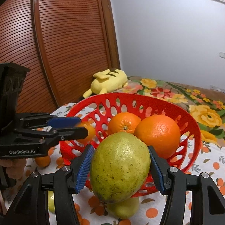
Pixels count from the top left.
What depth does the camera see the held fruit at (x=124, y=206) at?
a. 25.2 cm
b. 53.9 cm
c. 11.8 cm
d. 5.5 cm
c. 11.8 cm
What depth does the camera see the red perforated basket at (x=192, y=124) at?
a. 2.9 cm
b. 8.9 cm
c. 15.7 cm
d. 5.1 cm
c. 15.7 cm
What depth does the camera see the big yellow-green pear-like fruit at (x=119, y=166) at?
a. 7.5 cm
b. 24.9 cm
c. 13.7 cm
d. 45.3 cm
a. 7.5 cm
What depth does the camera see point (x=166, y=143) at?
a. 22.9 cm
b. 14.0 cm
b. 14.0 cm
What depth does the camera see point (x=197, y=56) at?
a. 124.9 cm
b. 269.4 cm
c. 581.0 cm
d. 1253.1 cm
a. 124.9 cm
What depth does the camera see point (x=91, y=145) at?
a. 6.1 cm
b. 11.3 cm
b. 11.3 cm
